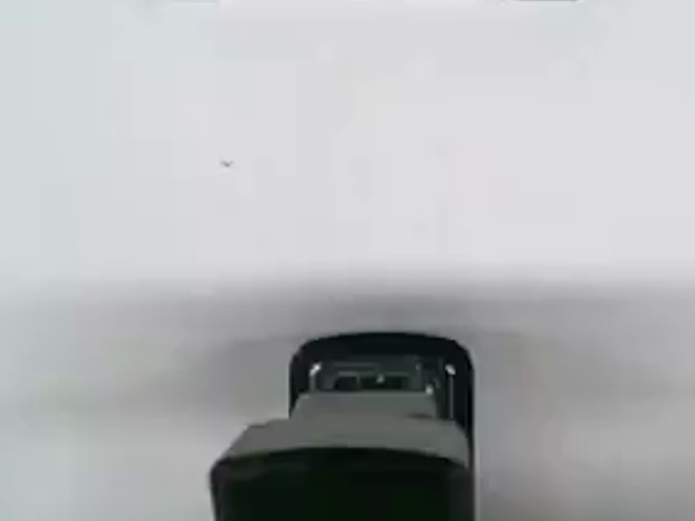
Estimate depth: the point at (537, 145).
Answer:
8.4 in from the camera.
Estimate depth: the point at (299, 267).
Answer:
8.6 in from the camera.
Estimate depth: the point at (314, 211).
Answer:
8.6 in from the camera.
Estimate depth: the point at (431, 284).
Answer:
8.5 in from the camera.
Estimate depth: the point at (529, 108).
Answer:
8.4 in from the camera.
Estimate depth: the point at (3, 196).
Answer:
8.8 in from the camera.
